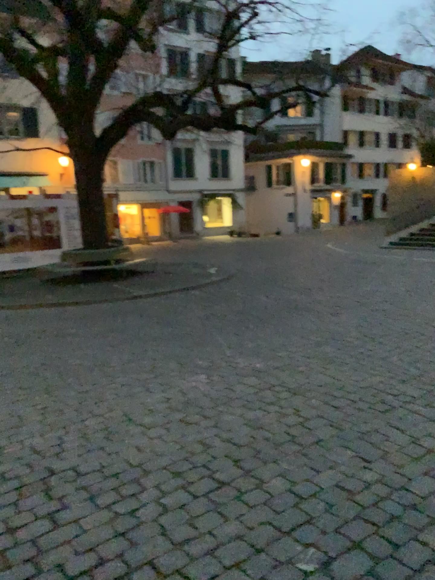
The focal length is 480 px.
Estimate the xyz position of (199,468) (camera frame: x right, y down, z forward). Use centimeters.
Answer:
(-9, 102, 265)

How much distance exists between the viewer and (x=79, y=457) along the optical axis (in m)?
2.88

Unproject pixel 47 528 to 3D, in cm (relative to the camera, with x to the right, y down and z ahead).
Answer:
(-78, 113, 224)

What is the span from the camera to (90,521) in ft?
7.41

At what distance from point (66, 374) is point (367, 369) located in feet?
9.07

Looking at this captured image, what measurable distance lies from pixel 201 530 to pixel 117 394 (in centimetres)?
195

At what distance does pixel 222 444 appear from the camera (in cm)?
294

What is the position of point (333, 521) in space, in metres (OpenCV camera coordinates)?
(0.52, 1.05, 2.15)

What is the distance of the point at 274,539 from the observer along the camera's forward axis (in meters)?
2.06

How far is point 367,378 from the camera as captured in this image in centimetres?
397

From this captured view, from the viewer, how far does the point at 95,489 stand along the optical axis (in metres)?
2.52

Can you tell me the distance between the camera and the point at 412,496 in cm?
232

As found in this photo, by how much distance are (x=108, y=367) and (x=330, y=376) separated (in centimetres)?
212

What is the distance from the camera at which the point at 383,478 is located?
2475mm

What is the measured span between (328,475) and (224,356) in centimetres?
248

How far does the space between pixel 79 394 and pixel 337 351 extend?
2482 mm

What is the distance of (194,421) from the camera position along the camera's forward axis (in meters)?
3.30
